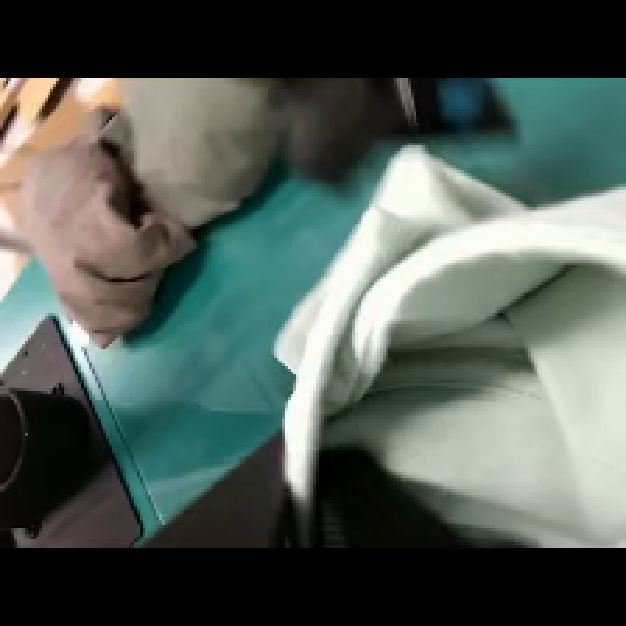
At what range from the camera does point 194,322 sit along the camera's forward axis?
545 mm

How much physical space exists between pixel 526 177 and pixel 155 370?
337 mm

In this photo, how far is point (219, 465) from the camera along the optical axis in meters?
0.51

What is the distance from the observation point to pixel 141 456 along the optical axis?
0.57m

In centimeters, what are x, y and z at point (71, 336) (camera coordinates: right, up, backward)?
(-20.4, 1.1, -65.3)

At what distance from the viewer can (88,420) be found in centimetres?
61.9

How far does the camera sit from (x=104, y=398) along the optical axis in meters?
0.61

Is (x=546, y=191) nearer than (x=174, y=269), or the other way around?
(x=546, y=191)

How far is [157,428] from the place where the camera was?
55.8 centimetres

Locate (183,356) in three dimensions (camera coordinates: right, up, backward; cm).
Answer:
(-7.6, -0.7, -54.9)

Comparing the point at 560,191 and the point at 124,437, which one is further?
the point at 124,437

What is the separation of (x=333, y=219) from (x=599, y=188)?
0.18 meters

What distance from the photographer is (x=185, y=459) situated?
53.3 centimetres

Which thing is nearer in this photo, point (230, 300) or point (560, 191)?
point (560, 191)

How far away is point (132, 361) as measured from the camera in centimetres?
58.8

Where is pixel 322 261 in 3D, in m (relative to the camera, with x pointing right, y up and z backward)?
(0.038, 0.064, -0.471)

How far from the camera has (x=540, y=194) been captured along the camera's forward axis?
382 mm

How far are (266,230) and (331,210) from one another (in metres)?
0.06

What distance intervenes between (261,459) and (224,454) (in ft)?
1.22

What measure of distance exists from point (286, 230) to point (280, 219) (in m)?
0.01

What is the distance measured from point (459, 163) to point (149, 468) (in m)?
0.35
